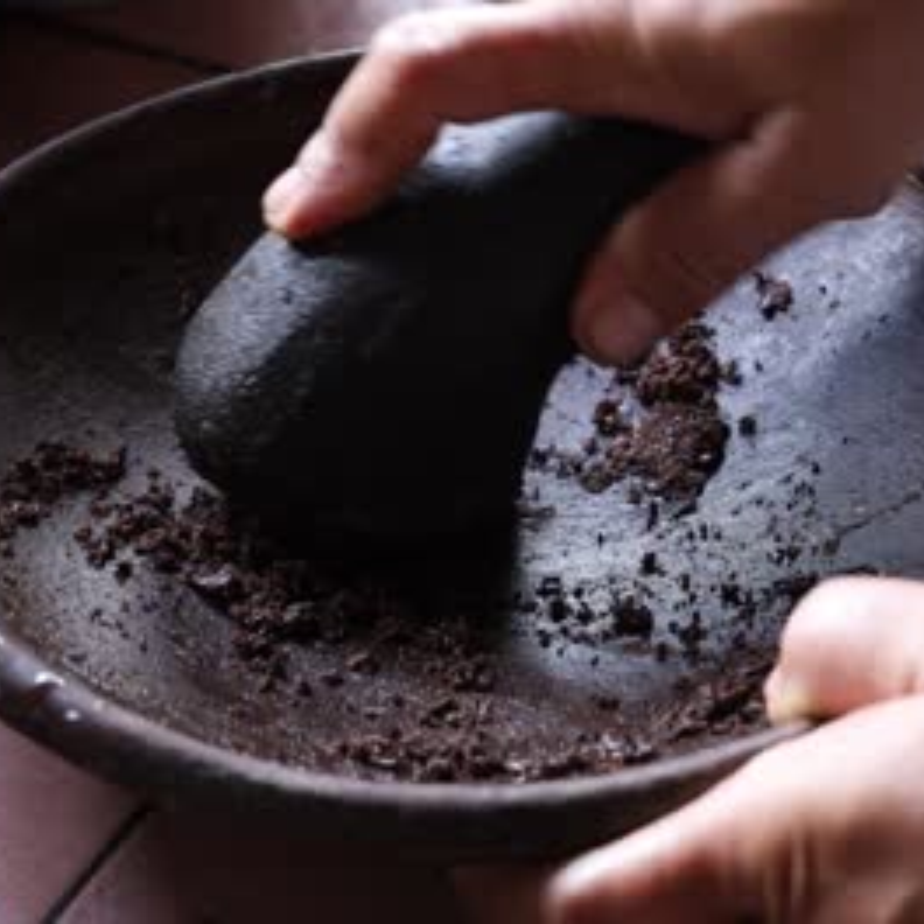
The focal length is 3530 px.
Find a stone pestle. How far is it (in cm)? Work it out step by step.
Location: (407, 337)
Edge pixels: (232, 498), (652, 127)
Apparent size = √((652 − 232)² + (498 − 127)²) = 560 px
Real size ≈ 13.2 cm
Distance = focal length × real size / apparent size = 3530 × 13.2 / 560 = 83.2 cm
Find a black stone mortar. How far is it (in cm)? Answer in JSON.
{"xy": [155, 677], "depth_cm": 81.9}
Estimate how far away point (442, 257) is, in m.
0.825
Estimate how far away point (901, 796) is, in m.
0.712
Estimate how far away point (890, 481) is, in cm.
86.4
